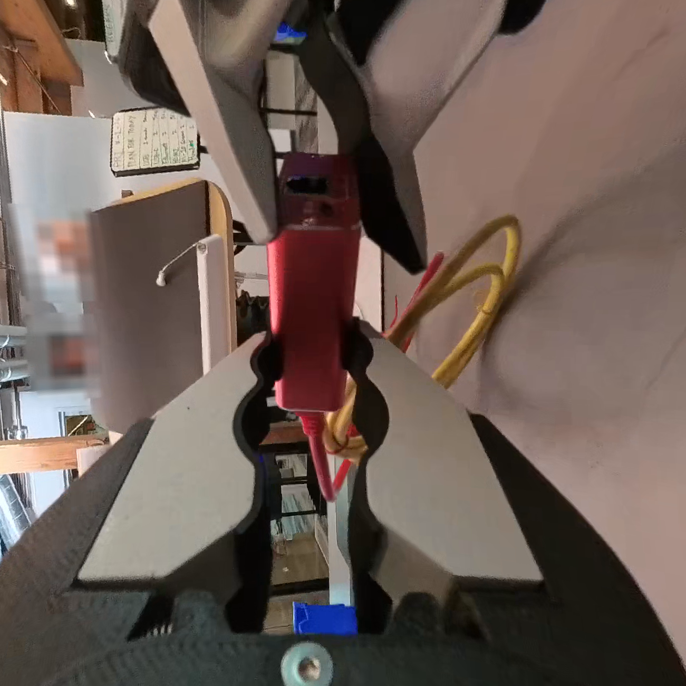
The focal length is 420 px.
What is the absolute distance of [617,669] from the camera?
5.3cm

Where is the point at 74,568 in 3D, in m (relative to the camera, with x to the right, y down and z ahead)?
(-0.041, 0.034, 0.058)

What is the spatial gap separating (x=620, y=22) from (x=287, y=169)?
0.511ft

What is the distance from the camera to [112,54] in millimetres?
1513

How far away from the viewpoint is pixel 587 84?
0.201 metres

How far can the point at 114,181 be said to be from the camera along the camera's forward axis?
4275 millimetres

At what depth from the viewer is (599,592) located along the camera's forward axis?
61 mm

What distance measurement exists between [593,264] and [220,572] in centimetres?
19.5

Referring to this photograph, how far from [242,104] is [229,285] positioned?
0.339 m

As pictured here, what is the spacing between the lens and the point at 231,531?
0.065 m

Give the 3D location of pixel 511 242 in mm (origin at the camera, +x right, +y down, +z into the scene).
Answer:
(86, -51, 237)

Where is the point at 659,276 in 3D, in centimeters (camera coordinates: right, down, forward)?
(11.4, -2.3, 16.8)

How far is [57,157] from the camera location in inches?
164.34

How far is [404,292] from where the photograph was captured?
391 mm

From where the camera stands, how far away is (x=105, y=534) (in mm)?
64

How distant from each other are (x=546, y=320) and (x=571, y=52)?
0.390 feet
